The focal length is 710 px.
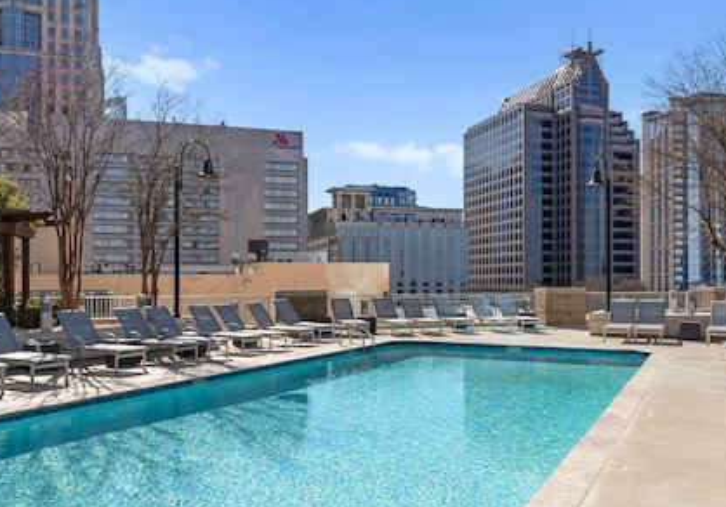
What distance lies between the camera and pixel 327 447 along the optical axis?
680cm

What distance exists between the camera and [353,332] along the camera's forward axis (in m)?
16.2

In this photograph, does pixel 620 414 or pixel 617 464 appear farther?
pixel 620 414

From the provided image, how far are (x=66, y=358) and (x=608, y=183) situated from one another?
593 inches

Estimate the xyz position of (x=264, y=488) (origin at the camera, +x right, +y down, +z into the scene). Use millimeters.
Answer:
(-756, 1815, 5426)

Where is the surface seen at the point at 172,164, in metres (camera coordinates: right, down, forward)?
(-5.03, -2.36, 18.76)

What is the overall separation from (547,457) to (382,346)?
8.52 meters

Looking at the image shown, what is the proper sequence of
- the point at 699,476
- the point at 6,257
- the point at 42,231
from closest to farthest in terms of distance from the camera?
the point at 699,476 → the point at 6,257 → the point at 42,231

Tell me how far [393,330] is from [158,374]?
819 centimetres

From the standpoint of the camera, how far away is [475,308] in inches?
720

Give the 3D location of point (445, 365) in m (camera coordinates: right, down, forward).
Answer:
(1.48, 2.01, 12.63)

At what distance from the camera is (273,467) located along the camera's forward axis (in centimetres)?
603

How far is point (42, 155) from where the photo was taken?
16207 millimetres

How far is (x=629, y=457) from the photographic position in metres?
5.23

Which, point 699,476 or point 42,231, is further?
point 42,231

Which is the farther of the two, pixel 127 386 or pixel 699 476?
pixel 127 386

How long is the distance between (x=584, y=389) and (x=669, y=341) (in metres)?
5.75

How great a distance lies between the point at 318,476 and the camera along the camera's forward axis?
579 centimetres

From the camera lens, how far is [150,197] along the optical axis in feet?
57.7

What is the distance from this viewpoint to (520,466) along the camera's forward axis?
6.04 metres

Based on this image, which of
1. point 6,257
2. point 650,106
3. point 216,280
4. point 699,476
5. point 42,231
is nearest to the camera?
point 699,476

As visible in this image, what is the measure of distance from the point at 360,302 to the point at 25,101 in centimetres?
910

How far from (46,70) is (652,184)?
54.9 ft
